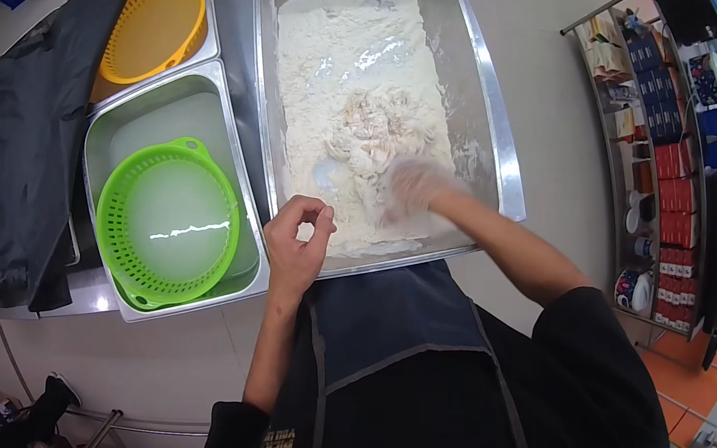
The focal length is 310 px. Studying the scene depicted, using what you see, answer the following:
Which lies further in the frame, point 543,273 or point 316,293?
point 316,293

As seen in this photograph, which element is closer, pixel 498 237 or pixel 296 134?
pixel 498 237

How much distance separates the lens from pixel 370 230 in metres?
0.500

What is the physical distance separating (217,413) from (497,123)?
2.256 ft

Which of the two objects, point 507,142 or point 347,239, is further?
point 507,142

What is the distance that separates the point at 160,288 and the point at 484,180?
51.4 cm

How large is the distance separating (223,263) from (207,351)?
1269 mm

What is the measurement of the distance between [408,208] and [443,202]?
5.8 centimetres

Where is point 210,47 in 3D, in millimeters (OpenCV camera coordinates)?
(-204, -240, 344)

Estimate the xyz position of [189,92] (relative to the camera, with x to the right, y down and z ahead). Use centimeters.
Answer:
(-25.1, -19.3, 38.5)

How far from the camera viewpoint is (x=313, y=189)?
51.7 cm

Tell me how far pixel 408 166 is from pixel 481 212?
0.405 ft

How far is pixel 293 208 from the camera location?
0.319m

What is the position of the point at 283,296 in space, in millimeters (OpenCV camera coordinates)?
(-83, 81, 336)

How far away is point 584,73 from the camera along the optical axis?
1.474 metres

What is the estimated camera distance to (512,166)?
57.5cm

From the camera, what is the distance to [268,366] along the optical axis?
0.354 meters

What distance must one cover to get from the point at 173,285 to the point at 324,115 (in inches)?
14.83

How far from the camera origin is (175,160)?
0.410 metres

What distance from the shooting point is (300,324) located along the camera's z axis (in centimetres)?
34.8

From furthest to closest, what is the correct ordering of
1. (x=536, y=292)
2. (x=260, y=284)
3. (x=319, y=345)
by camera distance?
(x=260, y=284) > (x=536, y=292) > (x=319, y=345)

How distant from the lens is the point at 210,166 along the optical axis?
40.4cm

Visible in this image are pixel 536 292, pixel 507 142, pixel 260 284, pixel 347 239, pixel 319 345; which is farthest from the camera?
pixel 507 142
